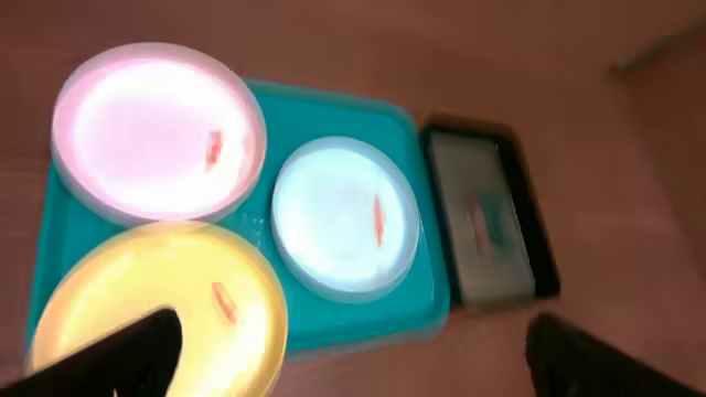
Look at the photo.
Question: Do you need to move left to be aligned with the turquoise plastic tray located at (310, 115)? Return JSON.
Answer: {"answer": true}

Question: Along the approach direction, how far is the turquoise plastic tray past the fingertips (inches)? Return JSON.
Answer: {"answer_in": 15.4}

